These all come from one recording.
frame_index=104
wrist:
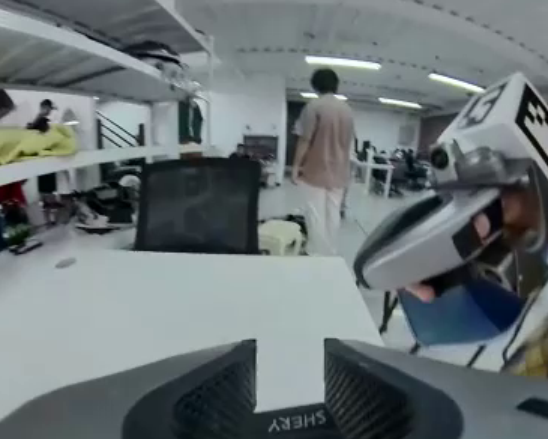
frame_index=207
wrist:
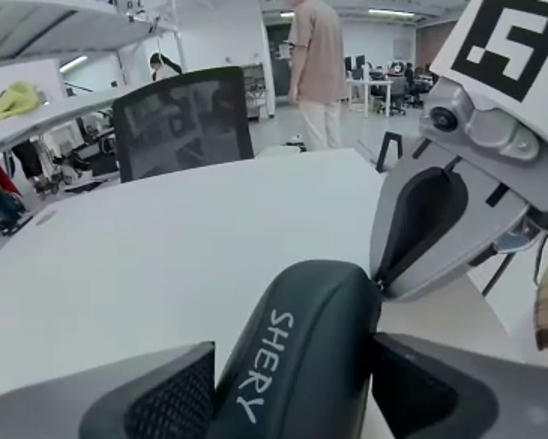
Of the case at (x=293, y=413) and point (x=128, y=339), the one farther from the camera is point (x=128, y=339).
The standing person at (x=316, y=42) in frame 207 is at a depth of 1.29 m.
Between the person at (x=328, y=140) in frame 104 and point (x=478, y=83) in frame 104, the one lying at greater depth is point (x=478, y=83) in frame 104.
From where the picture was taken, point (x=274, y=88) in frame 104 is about 4.86 m away.
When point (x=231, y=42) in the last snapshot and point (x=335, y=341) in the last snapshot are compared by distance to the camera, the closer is point (x=335, y=341) in the last snapshot.
